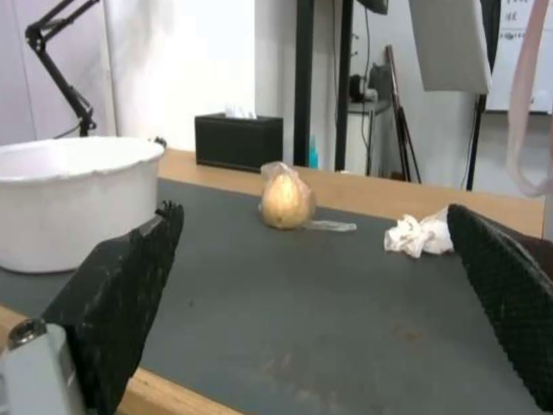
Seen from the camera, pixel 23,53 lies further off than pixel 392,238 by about 0.773 m.
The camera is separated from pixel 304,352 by 0.292 m.
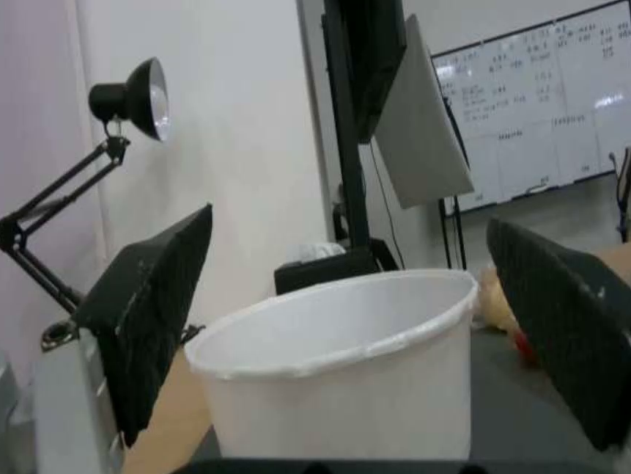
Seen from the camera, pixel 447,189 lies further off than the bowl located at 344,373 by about 1.637 m.
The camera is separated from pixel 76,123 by 0.834 m.
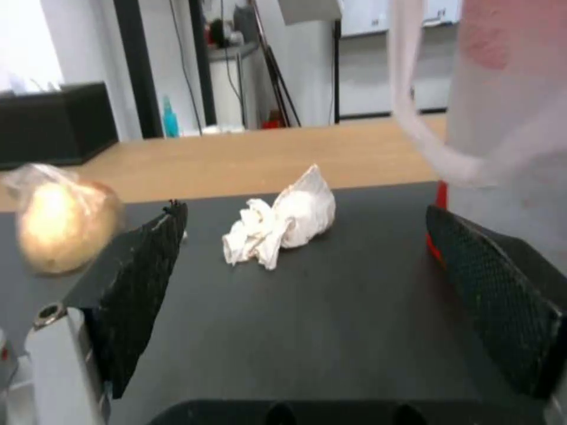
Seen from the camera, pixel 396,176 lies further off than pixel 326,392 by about 0.230 m.
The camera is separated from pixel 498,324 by 0.084 m.
